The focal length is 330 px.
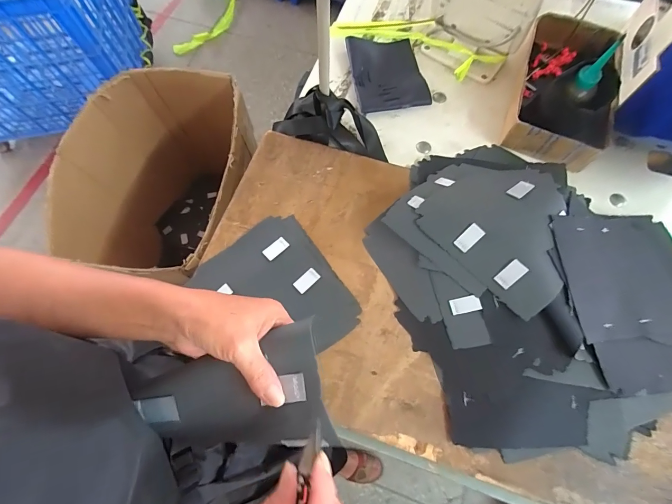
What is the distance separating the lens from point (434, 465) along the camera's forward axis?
41.3 cm

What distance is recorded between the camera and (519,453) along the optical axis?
1.328 feet

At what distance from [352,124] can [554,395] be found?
0.509m

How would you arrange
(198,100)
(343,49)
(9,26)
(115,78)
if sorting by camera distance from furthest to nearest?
(9,26) > (198,100) > (115,78) > (343,49)

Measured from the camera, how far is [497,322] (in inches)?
16.80

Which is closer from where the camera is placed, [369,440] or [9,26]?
[369,440]

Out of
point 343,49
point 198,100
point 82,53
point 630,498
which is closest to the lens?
point 630,498

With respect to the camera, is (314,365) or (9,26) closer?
(314,365)

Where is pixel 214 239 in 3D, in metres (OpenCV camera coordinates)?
(-0.188, -0.020, 0.519)

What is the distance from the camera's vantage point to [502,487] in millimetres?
401

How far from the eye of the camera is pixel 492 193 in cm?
46.2

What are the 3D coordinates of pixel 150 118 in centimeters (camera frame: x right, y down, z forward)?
(-57.4, -41.2, 103.2)

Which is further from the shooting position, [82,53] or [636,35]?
[82,53]

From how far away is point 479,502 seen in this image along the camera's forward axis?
1078mm

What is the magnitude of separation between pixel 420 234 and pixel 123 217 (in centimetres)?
124.9

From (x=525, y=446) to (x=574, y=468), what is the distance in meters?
0.064

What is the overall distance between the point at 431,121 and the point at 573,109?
0.688ft

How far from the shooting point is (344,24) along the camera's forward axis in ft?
2.260

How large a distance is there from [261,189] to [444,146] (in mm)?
320

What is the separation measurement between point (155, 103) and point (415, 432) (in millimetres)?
1104

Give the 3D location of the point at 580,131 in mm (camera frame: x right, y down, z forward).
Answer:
(362, -178, 493)

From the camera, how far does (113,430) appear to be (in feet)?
0.624

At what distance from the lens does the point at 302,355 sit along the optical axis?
0.846ft
